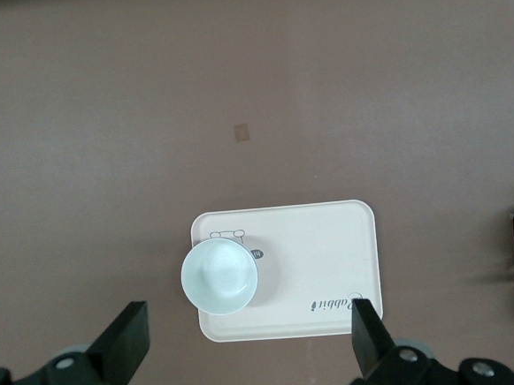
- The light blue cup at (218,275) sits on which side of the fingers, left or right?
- Should be left.
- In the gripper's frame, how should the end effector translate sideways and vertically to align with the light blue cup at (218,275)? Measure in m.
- Move 0.081 m left and 0.136 m down.
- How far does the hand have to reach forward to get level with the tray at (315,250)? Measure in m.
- The tray at (315,250): 0.402 m.
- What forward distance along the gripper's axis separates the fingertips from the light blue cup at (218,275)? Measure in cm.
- 39.3 cm along the approach axis.
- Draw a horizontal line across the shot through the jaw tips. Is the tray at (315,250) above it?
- Yes.
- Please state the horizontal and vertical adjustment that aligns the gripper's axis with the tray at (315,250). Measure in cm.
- Shift 7.9 cm right and 9.6 cm down.
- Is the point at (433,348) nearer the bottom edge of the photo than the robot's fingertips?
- Yes.
